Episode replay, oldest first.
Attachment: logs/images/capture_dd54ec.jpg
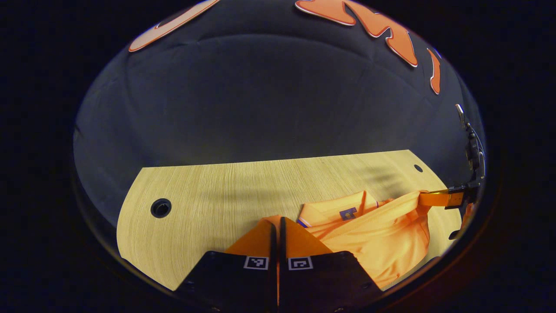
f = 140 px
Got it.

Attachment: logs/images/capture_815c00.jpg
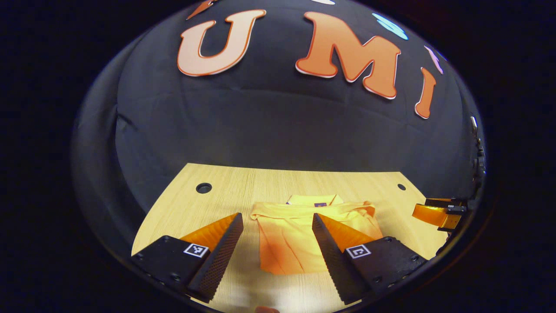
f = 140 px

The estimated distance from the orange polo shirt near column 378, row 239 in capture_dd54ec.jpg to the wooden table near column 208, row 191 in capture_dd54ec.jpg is 314 mm.
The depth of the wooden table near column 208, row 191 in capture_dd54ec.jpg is 222 mm.
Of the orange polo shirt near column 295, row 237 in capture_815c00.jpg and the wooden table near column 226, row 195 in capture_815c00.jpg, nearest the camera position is the orange polo shirt.
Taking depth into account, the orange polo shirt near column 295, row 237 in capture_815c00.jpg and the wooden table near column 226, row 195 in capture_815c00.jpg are 227 mm apart.
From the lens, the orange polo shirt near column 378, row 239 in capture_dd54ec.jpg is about 148 mm away.
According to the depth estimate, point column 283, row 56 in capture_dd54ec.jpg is 155 mm from the camera.
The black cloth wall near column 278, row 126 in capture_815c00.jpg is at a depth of 404 mm.
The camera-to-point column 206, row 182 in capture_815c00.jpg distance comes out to 401 mm.
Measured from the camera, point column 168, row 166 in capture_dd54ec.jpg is 257 mm away.
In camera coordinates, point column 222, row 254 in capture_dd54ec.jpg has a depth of 64 mm.
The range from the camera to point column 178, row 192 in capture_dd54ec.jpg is 207 mm.
